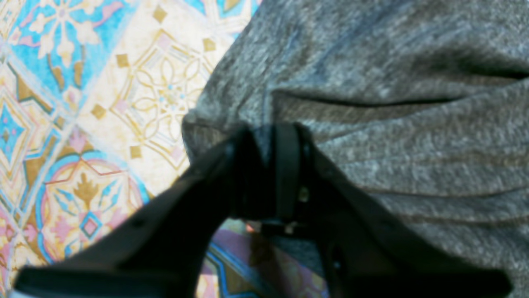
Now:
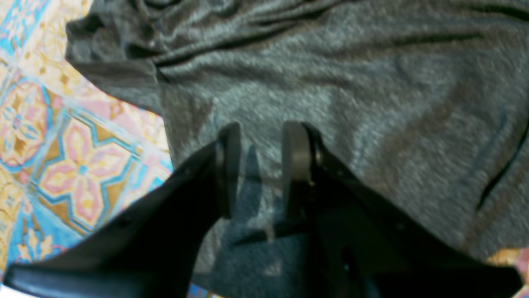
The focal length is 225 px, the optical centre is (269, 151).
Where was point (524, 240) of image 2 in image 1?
out of view
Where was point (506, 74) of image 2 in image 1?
out of view
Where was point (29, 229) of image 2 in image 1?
out of view
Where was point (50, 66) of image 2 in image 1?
[149, 148]
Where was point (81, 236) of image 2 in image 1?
out of view
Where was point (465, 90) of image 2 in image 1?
out of view
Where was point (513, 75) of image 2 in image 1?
out of view
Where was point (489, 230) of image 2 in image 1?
out of view
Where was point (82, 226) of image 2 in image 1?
out of view
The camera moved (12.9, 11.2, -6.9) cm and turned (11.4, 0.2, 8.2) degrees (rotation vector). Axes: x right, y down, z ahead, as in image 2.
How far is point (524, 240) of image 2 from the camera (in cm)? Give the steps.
In image 1: out of view, so can't triangulate
Estimated depth ≈ 13.5 cm
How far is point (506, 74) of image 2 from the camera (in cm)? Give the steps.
In image 1: out of view, so can't triangulate
Estimated depth ≈ 14.3 cm
